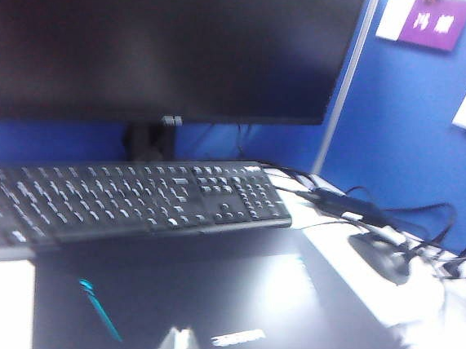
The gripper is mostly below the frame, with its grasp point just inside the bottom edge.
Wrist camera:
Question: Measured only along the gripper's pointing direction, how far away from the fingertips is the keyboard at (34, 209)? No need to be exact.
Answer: Ignoring sideways offset, the keyboard at (34, 209) is ahead of the fingertips along the gripper's pointing direction by 13 inches.

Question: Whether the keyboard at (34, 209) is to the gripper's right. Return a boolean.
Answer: False

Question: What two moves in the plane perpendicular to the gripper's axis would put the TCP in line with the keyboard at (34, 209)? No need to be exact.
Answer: In the gripper's own frame, pointing the fingers straight at the keyboard at (34, 209) calls for a shift of 9 inches to the left and 7 inches down.

